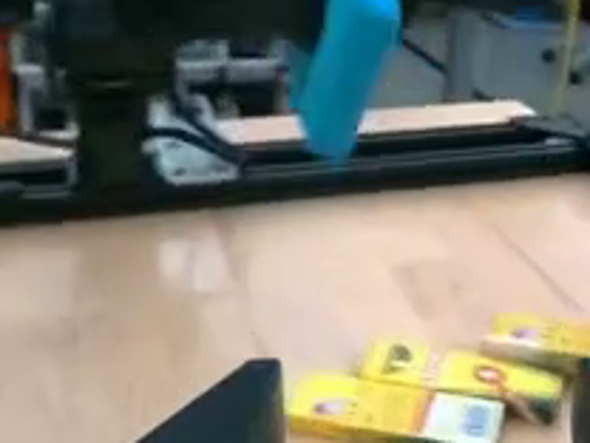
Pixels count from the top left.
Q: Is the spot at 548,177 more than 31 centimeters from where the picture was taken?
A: yes
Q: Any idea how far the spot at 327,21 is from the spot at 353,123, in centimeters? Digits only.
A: 2.0
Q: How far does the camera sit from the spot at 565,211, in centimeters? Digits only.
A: 64.4
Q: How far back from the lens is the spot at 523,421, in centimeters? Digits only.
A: 42.7
